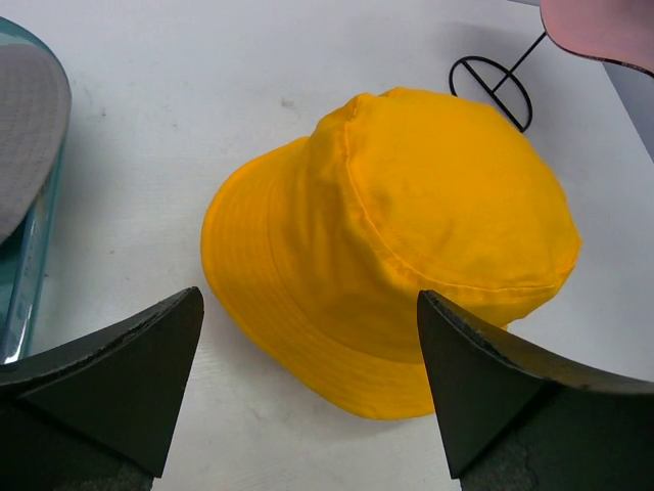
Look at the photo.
Of the two upright gridlines in a rule-of-thirds overlay, which one, left or right, is more distant from the grey bucket hat at (x=35, y=89)? right
Sweeping sideways from the photo's centre, which direction gets you to the translucent teal tray at (x=24, y=251) before you hit the edge, right or left? left
If the frame stays fixed, which way must the picture move to put the grey bucket hat at (x=35, y=89) in the centre, left or right? right
Turn the image upside down: which of the yellow hat at (x=414, y=191) or the grey bucket hat at (x=35, y=89) would now appear lower? the grey bucket hat
